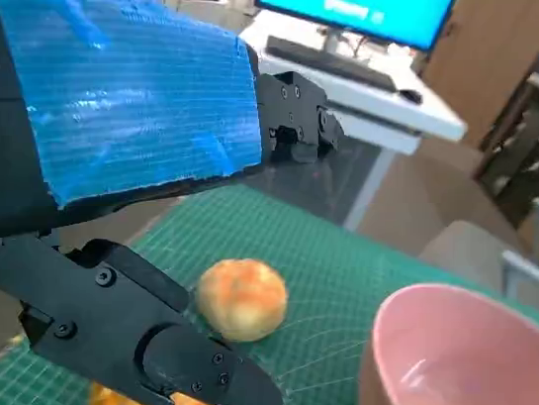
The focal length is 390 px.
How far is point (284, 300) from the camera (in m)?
0.34
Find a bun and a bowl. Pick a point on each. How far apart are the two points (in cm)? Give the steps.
Bun: pixel (241, 298), depth ≈ 31.2 cm
Bowl: pixel (467, 387), depth ≈ 33.4 cm
Gap across the image ≈ 21.0 cm
Depth gap = 33.4 - 31.2 = 2.2 cm
Straight-line distance = √(gap across the image² + depth gap²) = √(21.0² + 2.2²) = 21.1 cm
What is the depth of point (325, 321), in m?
0.38
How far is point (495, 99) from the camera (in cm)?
346.0
